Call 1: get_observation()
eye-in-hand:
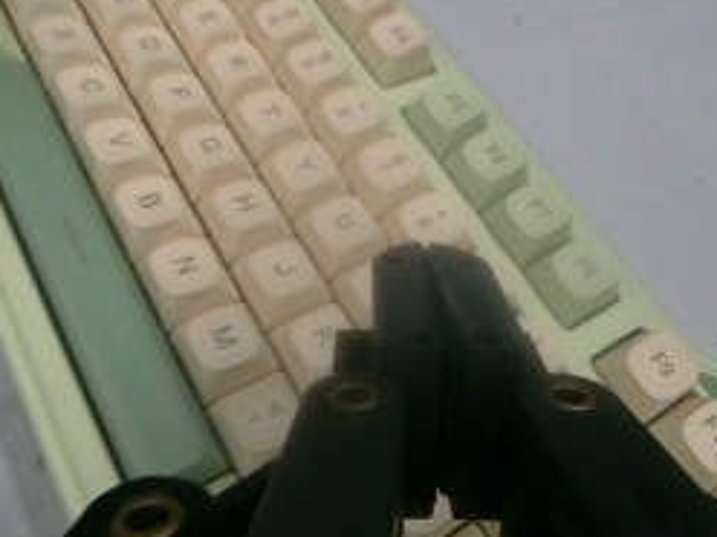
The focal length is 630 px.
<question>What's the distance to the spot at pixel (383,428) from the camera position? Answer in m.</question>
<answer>0.068 meters</answer>
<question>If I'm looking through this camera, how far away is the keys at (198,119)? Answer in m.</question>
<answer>0.159 meters</answer>
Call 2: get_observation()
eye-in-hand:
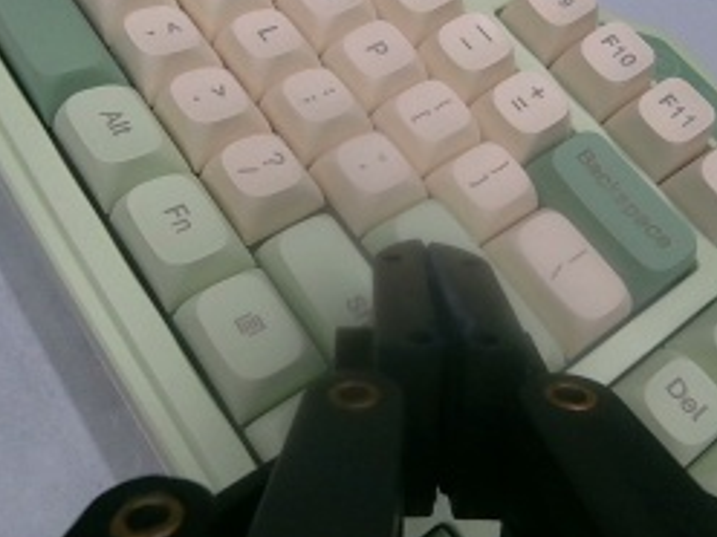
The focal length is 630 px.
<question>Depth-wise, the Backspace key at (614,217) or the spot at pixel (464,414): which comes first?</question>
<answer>the spot at pixel (464,414)</answer>
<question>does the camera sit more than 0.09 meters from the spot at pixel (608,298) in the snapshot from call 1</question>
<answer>yes</answer>
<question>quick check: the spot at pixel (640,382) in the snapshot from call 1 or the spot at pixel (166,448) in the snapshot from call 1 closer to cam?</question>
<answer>the spot at pixel (166,448) in the snapshot from call 1</answer>
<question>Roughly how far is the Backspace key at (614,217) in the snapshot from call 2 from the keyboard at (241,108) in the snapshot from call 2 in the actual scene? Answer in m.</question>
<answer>0.076 meters</answer>
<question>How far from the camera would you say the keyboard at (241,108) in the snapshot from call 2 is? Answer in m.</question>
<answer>0.123 meters</answer>
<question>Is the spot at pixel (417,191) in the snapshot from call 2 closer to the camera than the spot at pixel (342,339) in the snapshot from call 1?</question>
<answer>no</answer>
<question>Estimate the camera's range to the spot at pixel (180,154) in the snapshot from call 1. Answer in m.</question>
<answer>0.154 meters</answer>
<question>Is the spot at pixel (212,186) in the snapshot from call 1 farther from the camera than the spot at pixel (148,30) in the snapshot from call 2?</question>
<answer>yes</answer>
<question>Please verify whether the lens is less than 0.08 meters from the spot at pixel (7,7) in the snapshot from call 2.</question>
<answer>no</answer>
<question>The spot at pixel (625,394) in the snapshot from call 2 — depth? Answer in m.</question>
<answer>0.111 meters</answer>
